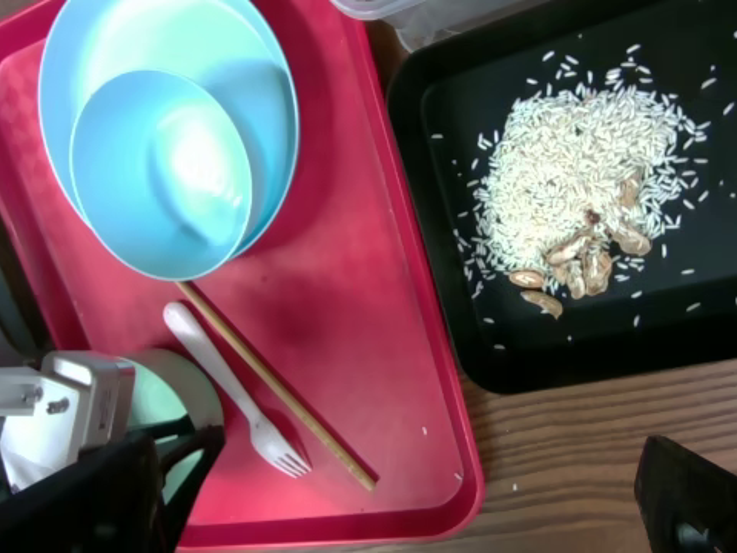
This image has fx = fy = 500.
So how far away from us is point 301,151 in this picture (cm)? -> 31.2 centimetres.
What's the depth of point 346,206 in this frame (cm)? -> 31.3 centimetres.
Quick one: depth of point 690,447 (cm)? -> 28.6 centimetres.
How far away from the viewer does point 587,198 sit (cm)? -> 25.8 centimetres.
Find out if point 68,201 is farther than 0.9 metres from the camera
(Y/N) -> N.
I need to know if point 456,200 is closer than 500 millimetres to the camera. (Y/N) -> Y.
